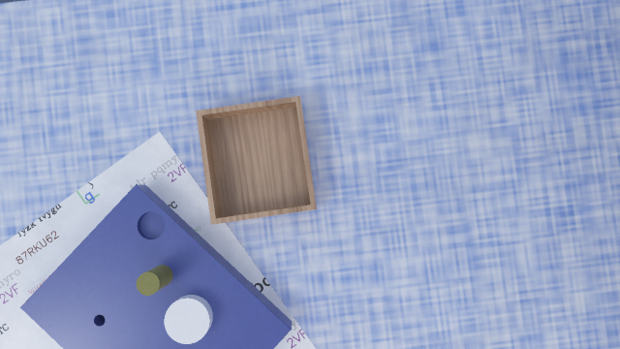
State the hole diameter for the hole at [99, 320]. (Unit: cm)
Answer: 1
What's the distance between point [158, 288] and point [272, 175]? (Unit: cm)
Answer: 15
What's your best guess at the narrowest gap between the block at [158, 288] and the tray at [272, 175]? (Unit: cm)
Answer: 2
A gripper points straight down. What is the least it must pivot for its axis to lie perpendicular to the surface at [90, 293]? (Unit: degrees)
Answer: 0
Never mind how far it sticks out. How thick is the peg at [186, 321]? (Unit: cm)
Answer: 4
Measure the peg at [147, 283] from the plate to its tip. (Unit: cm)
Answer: 4
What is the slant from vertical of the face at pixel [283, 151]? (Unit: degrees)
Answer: 90
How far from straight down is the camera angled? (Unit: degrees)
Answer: 2
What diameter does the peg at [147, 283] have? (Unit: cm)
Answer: 2
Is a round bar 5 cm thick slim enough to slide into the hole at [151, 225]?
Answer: No
